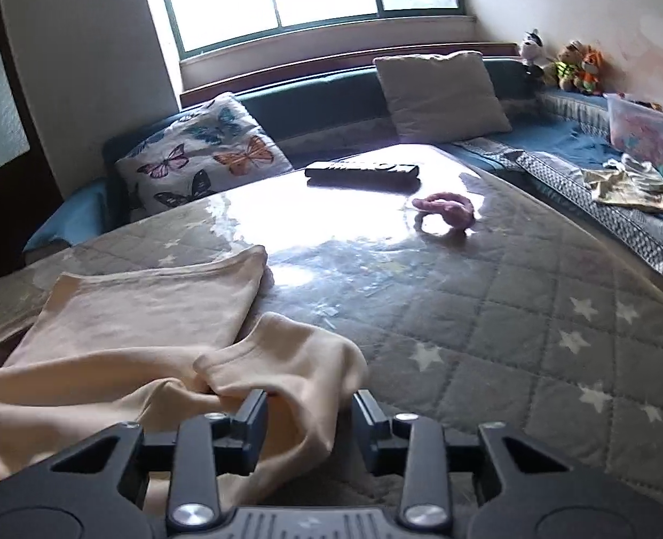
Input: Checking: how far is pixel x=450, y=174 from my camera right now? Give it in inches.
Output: That's 19.7 in.
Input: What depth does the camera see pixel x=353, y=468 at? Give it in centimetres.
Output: About 17.4 cm.
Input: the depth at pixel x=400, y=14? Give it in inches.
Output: Approximately 95.3 in.
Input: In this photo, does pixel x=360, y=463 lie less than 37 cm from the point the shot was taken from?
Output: yep
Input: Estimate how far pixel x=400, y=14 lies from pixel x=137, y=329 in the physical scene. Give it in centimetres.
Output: I'd say 292.9 cm.
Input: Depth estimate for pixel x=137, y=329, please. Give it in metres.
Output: Roughly 0.320 m from the viewpoint.
